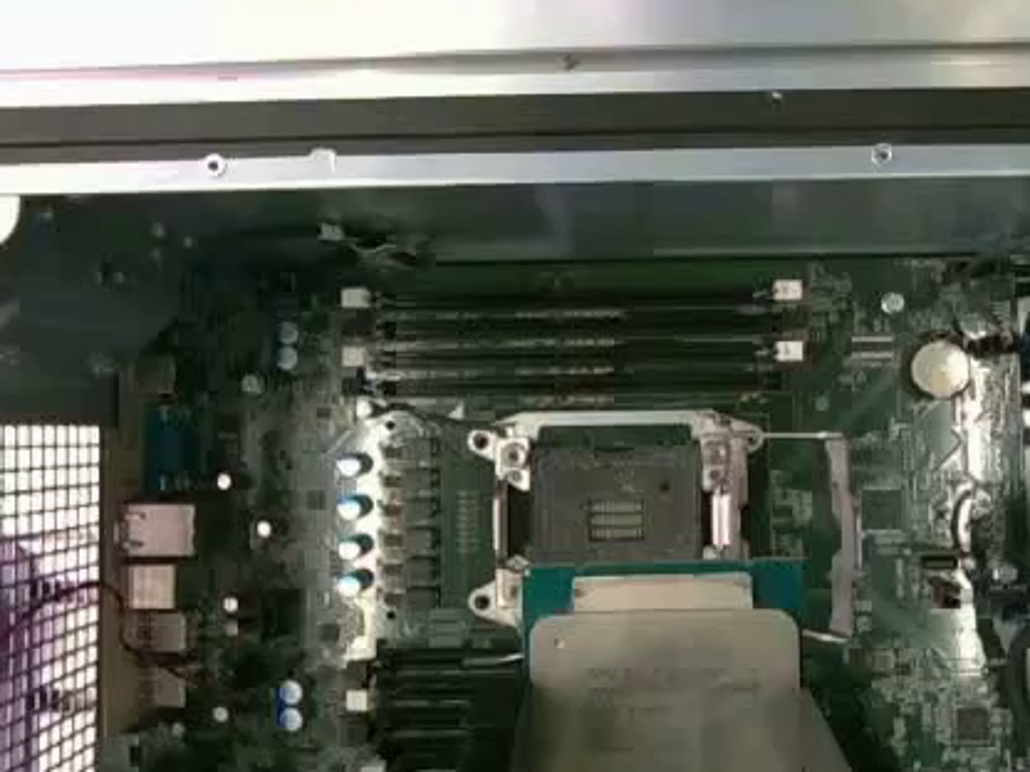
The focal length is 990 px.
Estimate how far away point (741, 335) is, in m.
0.344
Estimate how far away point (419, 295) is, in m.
0.348
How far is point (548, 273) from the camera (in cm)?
34.9
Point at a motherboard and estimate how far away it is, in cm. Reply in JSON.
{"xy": [320, 416], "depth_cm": 34.7}
